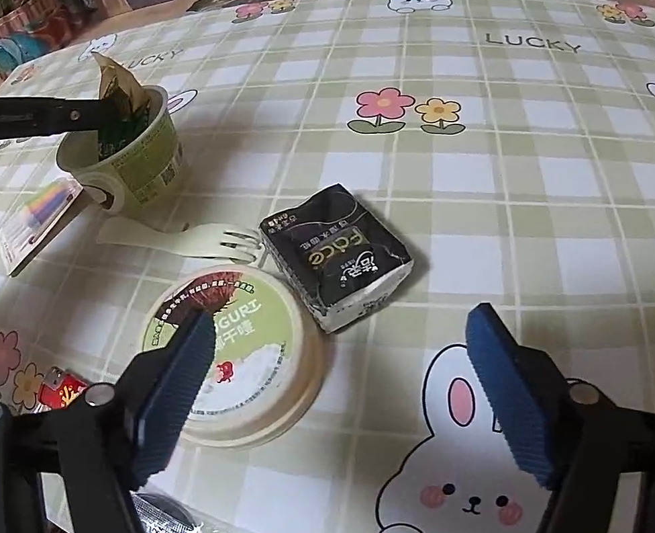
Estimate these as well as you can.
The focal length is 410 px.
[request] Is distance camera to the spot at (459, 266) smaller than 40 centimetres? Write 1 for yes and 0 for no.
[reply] 1
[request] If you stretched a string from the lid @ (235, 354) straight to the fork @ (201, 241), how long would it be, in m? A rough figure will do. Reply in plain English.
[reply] The real-world distance between the lid @ (235, 354) and the fork @ (201, 241) is approximately 0.08 metres.
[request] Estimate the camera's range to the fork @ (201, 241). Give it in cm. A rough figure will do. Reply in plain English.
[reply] The distance between the lens and the fork @ (201, 241) is 23 centimetres.
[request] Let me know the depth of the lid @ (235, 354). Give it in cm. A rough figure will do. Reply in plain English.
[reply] Looking through the camera, the lid @ (235, 354) is about 17 centimetres away.
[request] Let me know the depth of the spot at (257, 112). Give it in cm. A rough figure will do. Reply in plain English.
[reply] The spot at (257, 112) is at a depth of 29 centimetres.
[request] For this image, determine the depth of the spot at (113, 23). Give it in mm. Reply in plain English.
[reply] The spot at (113, 23) has a depth from the camera of 647 millimetres.
